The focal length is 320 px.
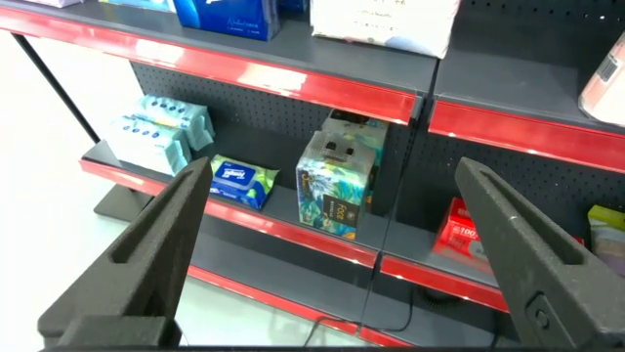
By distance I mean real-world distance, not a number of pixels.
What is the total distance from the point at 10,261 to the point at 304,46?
1474 millimetres

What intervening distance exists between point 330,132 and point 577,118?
1.315ft

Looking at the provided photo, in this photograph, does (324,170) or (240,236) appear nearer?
(324,170)

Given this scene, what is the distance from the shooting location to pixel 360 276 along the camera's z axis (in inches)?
40.83

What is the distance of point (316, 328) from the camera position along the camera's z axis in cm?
103.0

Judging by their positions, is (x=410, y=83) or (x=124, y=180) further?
(x=124, y=180)

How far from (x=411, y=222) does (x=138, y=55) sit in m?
0.641

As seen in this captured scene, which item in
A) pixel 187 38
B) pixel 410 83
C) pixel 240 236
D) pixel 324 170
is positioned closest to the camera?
pixel 410 83

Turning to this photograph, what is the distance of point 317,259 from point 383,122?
55.8 cm

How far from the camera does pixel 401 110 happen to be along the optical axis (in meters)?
0.413

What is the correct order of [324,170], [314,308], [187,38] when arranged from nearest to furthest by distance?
[187,38] → [324,170] → [314,308]

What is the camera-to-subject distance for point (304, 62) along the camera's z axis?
1.428ft

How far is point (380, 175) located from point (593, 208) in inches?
19.09

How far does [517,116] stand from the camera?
379 millimetres

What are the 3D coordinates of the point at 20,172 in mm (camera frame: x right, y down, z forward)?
(-1424, -45, 1537)

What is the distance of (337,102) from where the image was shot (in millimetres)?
432

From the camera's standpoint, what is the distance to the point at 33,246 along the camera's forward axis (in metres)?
1.264

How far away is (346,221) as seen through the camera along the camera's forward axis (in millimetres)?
668

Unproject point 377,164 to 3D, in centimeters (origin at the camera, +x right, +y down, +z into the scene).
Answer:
(13.3, -3.5, 65.9)

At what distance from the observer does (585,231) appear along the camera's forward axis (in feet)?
2.360

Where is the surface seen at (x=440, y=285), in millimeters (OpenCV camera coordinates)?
(271, 220, 676)

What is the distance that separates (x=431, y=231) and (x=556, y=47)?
418 mm

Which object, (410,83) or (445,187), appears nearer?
(410,83)
